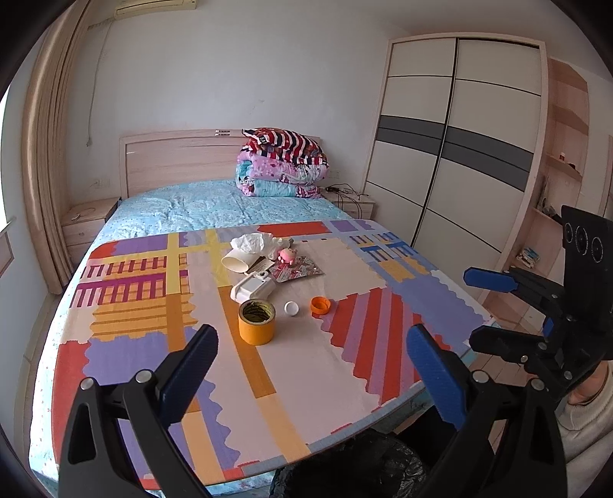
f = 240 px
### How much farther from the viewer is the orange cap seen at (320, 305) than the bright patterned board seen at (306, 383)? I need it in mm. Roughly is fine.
Around 116 mm, I think.

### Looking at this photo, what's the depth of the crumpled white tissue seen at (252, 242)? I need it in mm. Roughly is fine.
Looks like 401 mm.

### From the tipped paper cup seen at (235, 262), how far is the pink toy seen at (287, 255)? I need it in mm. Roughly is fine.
Roughly 94 mm in a straight line.

